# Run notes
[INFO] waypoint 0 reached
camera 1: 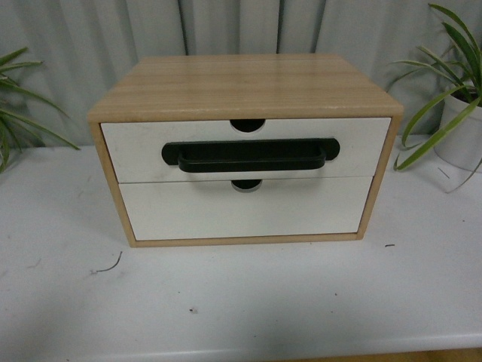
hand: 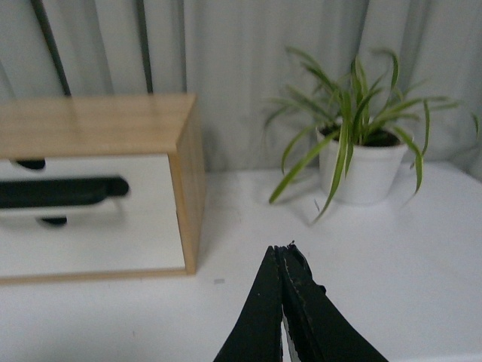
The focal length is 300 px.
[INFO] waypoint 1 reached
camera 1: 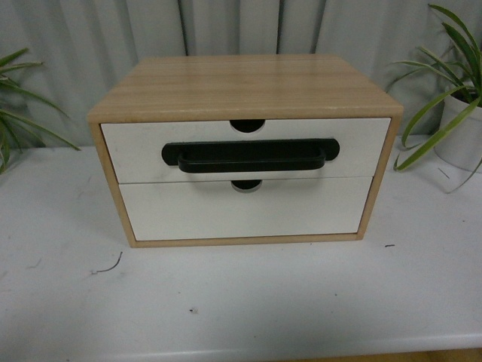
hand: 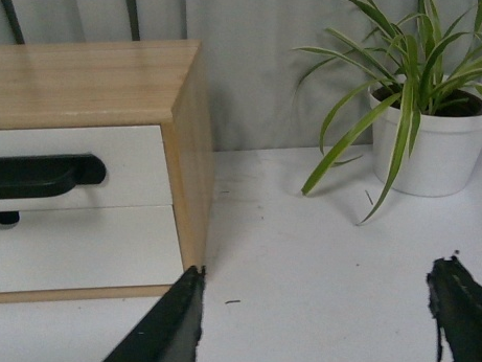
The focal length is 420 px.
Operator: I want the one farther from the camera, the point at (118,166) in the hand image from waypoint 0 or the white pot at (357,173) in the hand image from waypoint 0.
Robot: The white pot at (357,173) in the hand image from waypoint 0
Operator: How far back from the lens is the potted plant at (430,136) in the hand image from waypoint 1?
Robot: About 0.527 meters
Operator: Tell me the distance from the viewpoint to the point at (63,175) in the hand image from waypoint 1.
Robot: About 0.340 meters
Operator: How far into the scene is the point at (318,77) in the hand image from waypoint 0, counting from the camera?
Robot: About 0.579 meters
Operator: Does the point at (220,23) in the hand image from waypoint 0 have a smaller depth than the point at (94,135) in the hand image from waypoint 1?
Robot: No
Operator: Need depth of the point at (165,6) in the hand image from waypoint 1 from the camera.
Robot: About 0.585 meters
